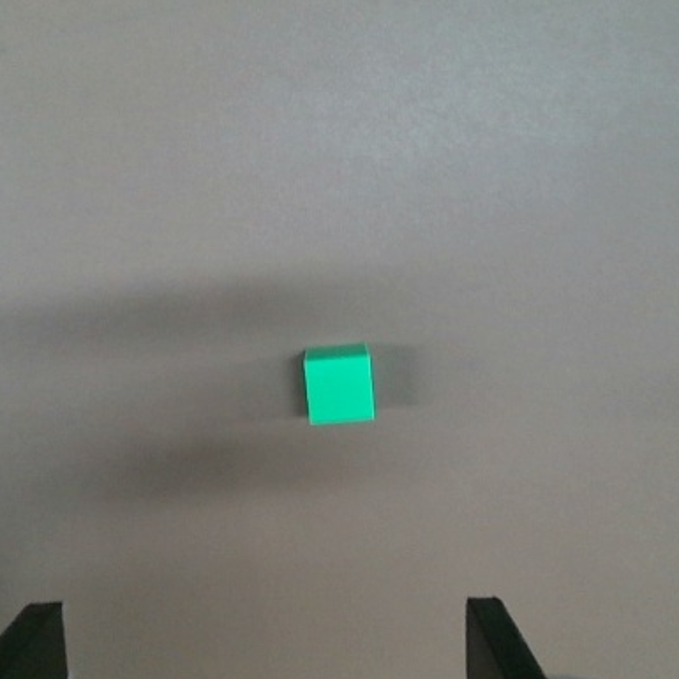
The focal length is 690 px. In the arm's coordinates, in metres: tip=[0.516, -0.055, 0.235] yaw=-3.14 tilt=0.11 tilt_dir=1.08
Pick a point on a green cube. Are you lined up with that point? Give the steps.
Green cube: pixel (335, 369)
Spot straight below the gripper: (308, 386)
Offset right in the picture ≈ 0.015 m
Offset up in the picture ≈ 0.009 m
Picture right, in the arm's axes = (cos(yaw), sin(yaw)) = (cos(-3.14), sin(-3.14)) = (-1.000, -0.002)
Picture up, in the arm's axes = (-sin(yaw), cos(yaw)) = (0.002, -1.000)
Move = offset right · picture right + offset up · picture up = 0.015 · (-1.000, -0.002) + 0.009 · (0.002, -1.000) = (-0.015, -0.009) m
Target = tip + move = (0.516, -0.055) + (-0.015, -0.009) = (0.501, -0.064) m
Length of the move = √((-0.015)² + (-0.009)²) = 0.017 m
Lined up (within 0.02 m)? 0.017 < 0.02, so yes
